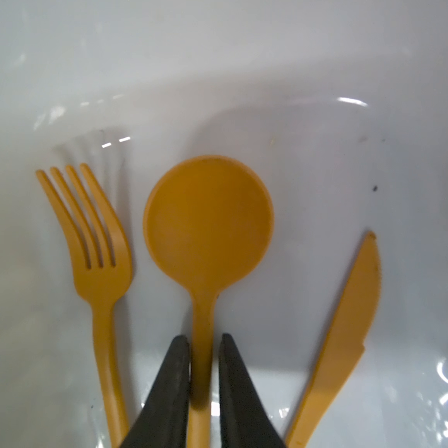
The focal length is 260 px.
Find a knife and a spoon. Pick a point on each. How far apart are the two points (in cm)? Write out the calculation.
Knife: at (343, 348), depth ≈ 9.6 cm
Spoon: at (209, 205), depth ≈ 8.2 cm
Difference in the image plane ≈ 7.0 cm
Depth difference = 9.6 − 8.2 = 1.4 cm
Straight-line distance = √(difference in the image plane² + depth difference²) = √(7.0² + 1.4²) = 7.1 cm
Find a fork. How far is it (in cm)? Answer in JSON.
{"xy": [103, 268], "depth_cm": 9.6}
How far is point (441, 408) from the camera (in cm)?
9.3
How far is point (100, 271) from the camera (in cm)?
9.6
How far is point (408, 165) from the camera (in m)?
0.09
